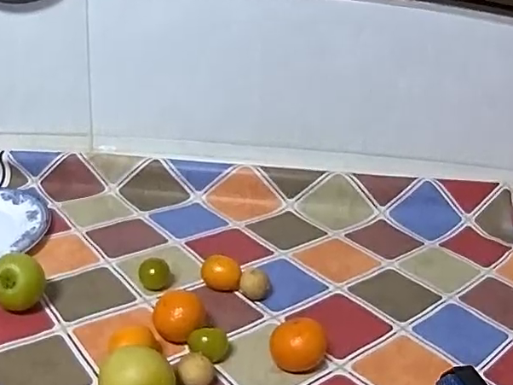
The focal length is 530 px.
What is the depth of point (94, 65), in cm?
61.5
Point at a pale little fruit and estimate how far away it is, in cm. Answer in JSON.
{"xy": [197, 370], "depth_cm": 34.3}
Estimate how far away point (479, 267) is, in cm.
49.6
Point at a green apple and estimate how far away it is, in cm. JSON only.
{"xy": [17, 281], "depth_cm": 40.1}
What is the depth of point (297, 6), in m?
0.556
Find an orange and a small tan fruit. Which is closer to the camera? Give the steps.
Orange: at (301, 339), depth ≈ 35.7 cm
Small tan fruit: at (253, 285), depth ≈ 43.8 cm
Depths: 35.7 < 43.8
Closer to the camera: orange
